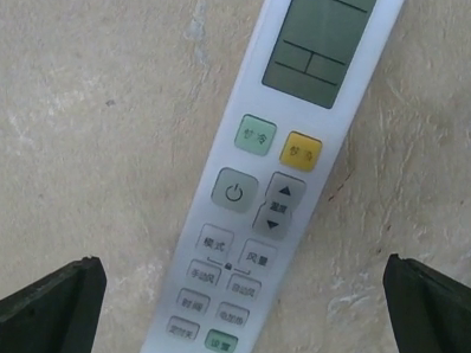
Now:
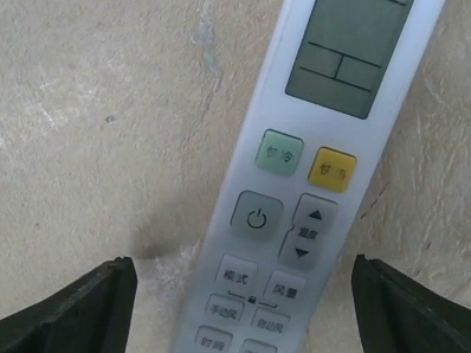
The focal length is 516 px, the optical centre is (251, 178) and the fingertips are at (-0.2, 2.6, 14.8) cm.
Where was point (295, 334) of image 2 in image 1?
[265, 299]
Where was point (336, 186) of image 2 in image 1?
[304, 166]
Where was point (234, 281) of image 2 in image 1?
[213, 248]
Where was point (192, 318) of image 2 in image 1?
[175, 280]
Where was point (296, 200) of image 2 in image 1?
[269, 178]
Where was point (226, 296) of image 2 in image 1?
[205, 262]
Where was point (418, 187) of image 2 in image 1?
[380, 174]
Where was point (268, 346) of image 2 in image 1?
[241, 309]
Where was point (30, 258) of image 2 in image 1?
[33, 226]
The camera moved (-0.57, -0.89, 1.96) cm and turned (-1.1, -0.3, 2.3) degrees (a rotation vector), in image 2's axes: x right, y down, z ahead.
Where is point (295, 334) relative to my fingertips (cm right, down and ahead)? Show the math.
Match in image 1: (265, 299)
Lens distortion: small
With the camera's turn undone = (265, 299) rotated by (1.1, 0.3, -2.3) degrees = (272, 288)
Disparity in y = 288 - 334 = -46 px
Pixels from centre = 288 - 178 = 110 px
Depth = (focal length * move down - pixels from centre * move ahead) / disparity = (516 * (-0.89) - 110 * 1.96) / (-46) = (-459.24 - 215.6) / (-46) = -674.84 / (-46) = 14.7 cm
Right of the camera = (x - centre x) * depth / focal length = (295 - 251) * 14.7 / 516 = 1.3 cm
Down from the camera = (y - centre y) * depth / focal length = (334 - 178) * 14.7 / 516 = 4.4 cm
From the fingertips = (right, down, depth) - fingertips = (1.3, 4.4, 14.7) - (-0.2, 2.6, 14.8) = (1.5, 1.8, -0.1) cm
Between the fingers? maybe
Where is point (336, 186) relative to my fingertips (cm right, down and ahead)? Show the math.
Match in image 1: (304, 166)
Lens distortion: small
With the camera's turn undone = (304, 166) rotated by (1.1, 0.3, -2.3) degrees = (306, 154)
Disparity in y = 154 - 186 = -32 px
Pixels from centre = 154 - 178 = -24 px
Depth = (focal length * move down - pixels from centre * move ahead) / disparity = (516 * (-0.89) - (-24) * 1.96) / (-32) = (-459.24 - (-47.04)) / (-32) = -412.2 / (-32) = 12.9 cm
Right of the camera = (x - centre x) * depth / focal length = (336 - 251) * 12.9 / 516 = 2.1 cm
Down from the camera = (y - centre y) * depth / focal length = (186 - 178) * 12.9 / 516 = 0.2 cm
From the fingertips = (right, down, depth) - fingertips = (2.1, 0.2, 12.9) - (-0.2, 2.6, 14.8) = (2.3, -2.4, -1.9) cm
Between the fingers? no
